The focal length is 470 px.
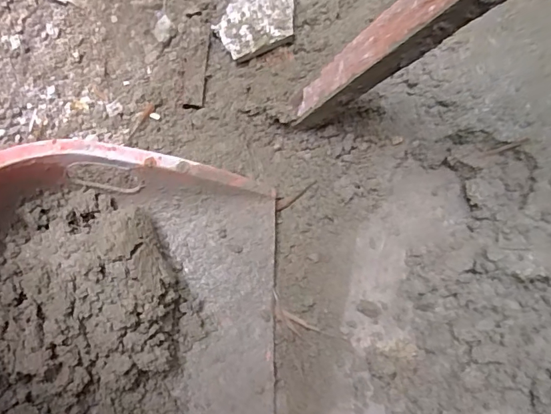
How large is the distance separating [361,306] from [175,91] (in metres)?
0.387

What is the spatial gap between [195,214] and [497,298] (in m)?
0.385

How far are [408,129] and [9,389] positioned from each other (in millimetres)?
597

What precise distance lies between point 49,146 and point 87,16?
0.948ft

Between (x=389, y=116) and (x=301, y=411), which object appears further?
(x=389, y=116)

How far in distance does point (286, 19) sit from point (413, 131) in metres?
0.237

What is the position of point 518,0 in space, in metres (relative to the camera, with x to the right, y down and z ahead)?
(0.324, -0.280, 0.696)

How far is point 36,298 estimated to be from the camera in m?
0.505

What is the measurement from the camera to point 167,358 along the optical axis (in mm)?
520

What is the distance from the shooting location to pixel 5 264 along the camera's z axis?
1.661 ft

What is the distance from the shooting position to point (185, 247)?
59.0 centimetres

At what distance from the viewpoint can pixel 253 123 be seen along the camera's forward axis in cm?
67.5

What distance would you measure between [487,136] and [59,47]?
60.6cm

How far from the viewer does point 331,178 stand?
0.656 m

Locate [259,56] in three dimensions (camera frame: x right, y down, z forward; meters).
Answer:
(-0.028, -0.220, 0.695)

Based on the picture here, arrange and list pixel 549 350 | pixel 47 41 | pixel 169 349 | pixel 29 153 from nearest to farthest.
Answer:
pixel 29 153, pixel 169 349, pixel 549 350, pixel 47 41

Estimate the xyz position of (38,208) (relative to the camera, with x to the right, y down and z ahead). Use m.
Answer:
(-0.286, 0.002, 0.528)

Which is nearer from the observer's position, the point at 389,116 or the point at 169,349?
the point at 169,349

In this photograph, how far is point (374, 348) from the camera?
0.586 metres

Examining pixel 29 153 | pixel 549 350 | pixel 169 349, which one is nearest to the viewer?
pixel 29 153

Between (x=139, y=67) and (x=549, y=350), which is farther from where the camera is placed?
(x=139, y=67)

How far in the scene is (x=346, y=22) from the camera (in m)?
0.713

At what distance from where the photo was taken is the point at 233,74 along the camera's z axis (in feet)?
2.260
